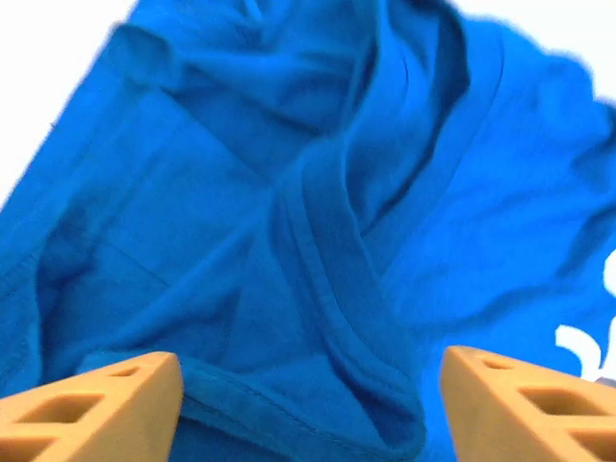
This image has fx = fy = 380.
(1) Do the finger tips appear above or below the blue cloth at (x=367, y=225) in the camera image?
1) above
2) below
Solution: 2) below
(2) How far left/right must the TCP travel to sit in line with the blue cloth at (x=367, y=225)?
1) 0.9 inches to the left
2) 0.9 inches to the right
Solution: 2) 0.9 inches to the right
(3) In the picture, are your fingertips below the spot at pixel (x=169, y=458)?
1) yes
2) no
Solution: 2) no
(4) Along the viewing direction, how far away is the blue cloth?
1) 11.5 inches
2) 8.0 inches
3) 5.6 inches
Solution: 3) 5.6 inches
